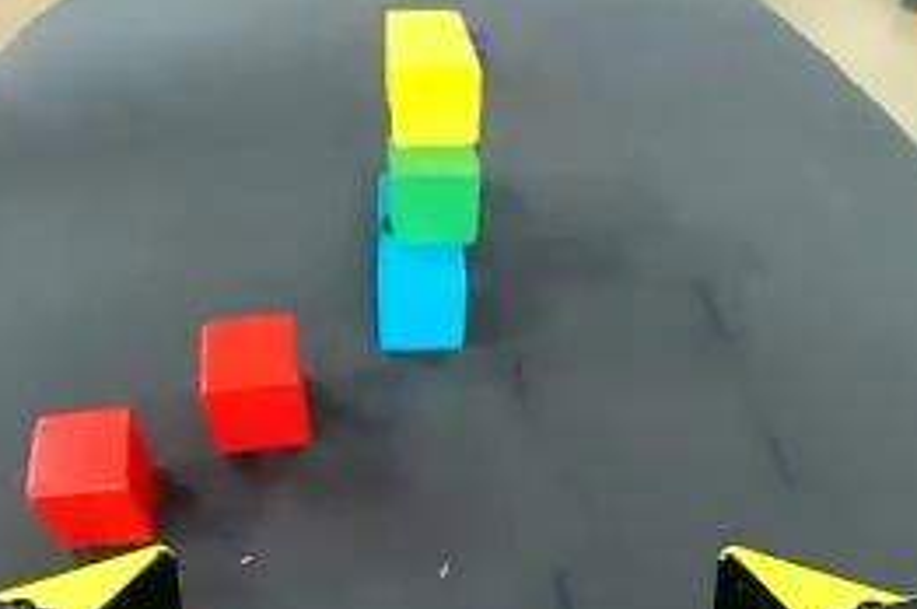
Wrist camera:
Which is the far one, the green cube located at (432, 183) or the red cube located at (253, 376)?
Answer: green cube
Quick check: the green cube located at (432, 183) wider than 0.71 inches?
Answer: yep
